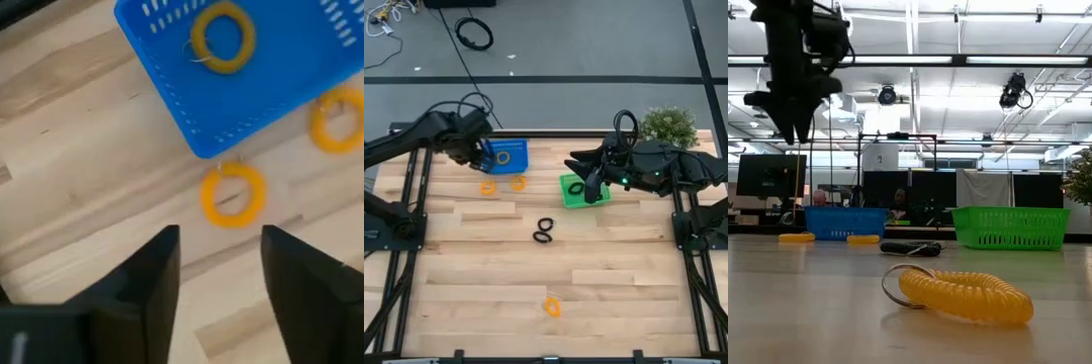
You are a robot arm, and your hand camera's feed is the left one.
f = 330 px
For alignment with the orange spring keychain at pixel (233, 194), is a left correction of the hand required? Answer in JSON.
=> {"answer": false}
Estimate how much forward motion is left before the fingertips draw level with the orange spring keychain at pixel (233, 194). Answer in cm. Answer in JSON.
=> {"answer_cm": 15.4}
